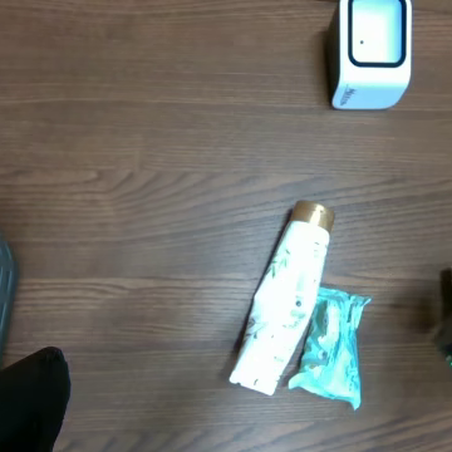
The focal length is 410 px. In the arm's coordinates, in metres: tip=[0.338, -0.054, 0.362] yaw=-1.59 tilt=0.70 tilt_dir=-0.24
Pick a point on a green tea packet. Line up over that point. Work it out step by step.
Green tea packet: pixel (328, 377)
Spot straight below the gripper: (215, 330)
Offset right in the picture ~ 0.117 m
Offset up in the picture ~ -0.046 m
Picture right, in the arm's axes = (cos(yaw), sin(yaw)) = (cos(-1.59), sin(-1.59)) = (-0.019, -1.000)
Picture up, in the arm's axes = (-sin(yaw), cos(yaw)) = (1.000, -0.019)
Move = offset right * picture right + offset up * picture up = 0.117 * (-0.019, -1.000) + (-0.046) * (1.000, -0.019) = (-0.048, -0.116) m
New position = tip + move = (0.338, -0.054) + (-0.048, -0.116) = (0.290, -0.170) m
Distance to move = sqrt((-0.048)**2 + (-0.116)**2) = 0.126 m
Lined up to begin with (within 0.02 m)? 0.126 >= 0.02, so no
